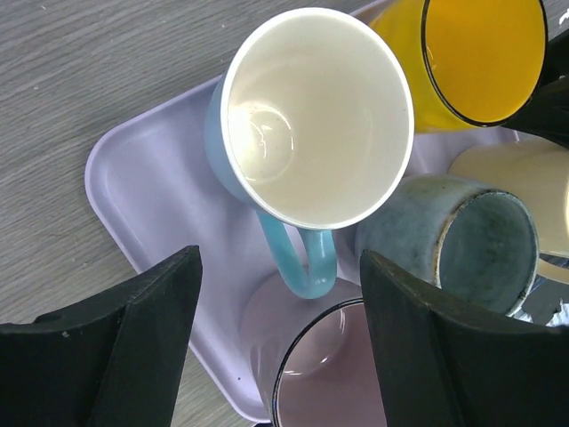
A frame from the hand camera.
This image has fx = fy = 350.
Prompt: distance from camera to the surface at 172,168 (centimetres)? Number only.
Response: 21.1

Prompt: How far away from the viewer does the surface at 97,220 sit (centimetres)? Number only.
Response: 20.3

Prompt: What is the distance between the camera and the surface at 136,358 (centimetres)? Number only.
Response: 8.4

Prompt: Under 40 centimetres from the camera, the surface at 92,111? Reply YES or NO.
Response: YES

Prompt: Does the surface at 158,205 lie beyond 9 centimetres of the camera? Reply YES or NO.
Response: YES

